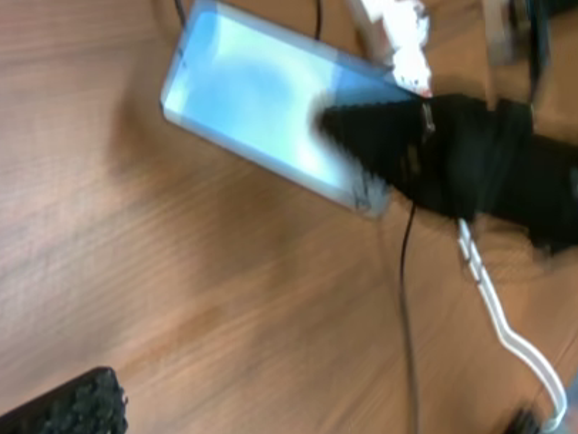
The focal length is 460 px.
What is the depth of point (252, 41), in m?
0.270
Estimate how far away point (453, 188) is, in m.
0.216
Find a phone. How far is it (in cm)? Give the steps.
Pixel: (255, 78)
Opposite edges: (264, 166), (316, 41)
Size in the image = √((316 - 264)² + (166 - 41)²) = 135 px
Actual size ≈ 7.8 cm
Depth = focal length × actual size / size in the image = 460 × 7.8 / 135 = 26.6 cm
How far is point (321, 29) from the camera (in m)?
0.501
